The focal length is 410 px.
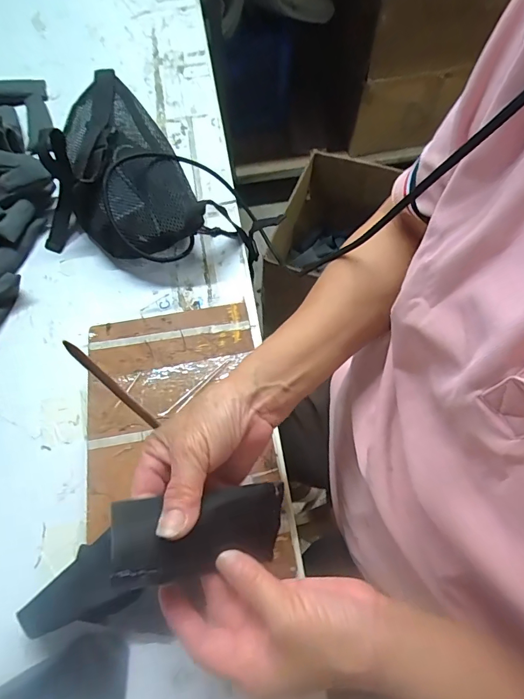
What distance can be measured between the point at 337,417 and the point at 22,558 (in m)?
0.318

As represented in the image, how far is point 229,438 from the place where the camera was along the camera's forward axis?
266 mm

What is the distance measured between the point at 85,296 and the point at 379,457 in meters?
0.380

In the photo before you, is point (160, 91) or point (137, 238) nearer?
point (137, 238)

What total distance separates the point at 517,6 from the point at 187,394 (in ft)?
1.202

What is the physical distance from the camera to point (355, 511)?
1.212 feet

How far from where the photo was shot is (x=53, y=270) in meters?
0.507

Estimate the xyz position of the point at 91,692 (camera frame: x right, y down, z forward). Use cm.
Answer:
(-13.4, 27.0, 32.4)

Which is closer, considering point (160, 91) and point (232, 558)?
point (232, 558)

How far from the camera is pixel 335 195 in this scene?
3.916 ft

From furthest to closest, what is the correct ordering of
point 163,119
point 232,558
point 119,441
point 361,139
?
point 361,139
point 163,119
point 119,441
point 232,558

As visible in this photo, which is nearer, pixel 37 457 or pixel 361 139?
pixel 37 457

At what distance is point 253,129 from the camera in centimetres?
145.6

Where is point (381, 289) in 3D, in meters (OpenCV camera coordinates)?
(0.091, -0.047, 0.321)

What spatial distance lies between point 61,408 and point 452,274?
0.389 meters

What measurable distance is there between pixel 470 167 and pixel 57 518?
1.408 ft

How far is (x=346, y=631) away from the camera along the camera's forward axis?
0.717 ft

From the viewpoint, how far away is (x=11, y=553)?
0.370m

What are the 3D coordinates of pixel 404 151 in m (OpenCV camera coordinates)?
(0.524, -0.729, 1.531)

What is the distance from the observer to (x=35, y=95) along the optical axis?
0.646 meters

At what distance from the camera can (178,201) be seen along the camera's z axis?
464mm

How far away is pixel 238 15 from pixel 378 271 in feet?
3.758

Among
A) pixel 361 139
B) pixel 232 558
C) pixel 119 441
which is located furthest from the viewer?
pixel 361 139
